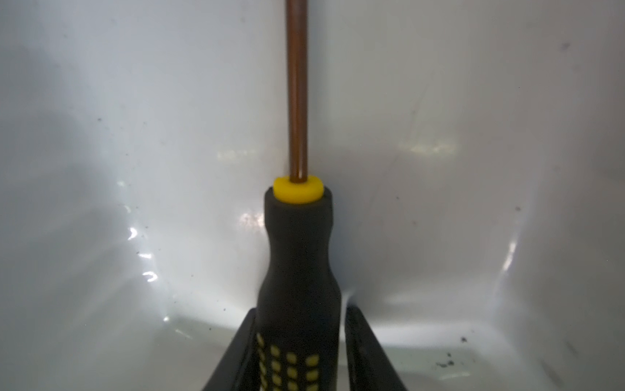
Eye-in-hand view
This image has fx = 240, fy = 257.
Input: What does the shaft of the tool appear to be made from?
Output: The shaft looks like it is made of metal.
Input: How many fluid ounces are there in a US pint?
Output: 16 fluid ounces
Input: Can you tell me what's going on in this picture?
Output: A screwdriver with a black and yellow handle lies in a white, shiny container, with dark gripper fingers on either side of its handle.
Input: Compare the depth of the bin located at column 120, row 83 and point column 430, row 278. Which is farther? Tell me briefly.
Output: Point column 430, row 278 is the farther one.
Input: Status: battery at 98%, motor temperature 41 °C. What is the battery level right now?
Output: The battery is at 98%.
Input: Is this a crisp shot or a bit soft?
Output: A bit soft and blurry.
